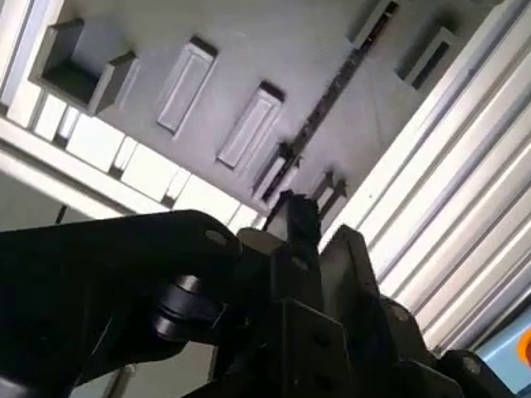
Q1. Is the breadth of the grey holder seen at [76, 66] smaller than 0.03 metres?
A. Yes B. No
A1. B

